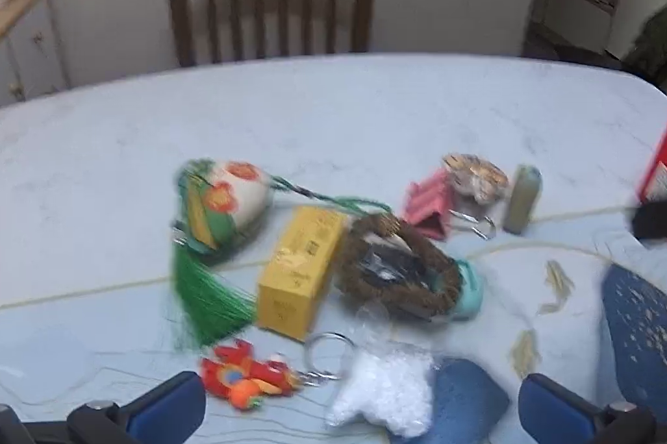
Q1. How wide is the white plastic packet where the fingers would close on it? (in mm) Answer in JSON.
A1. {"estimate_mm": 46}

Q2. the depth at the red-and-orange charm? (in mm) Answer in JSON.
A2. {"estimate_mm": 236}

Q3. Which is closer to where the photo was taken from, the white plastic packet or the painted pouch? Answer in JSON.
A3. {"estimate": "white plastic packet"}

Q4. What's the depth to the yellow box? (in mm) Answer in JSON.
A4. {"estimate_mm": 261}

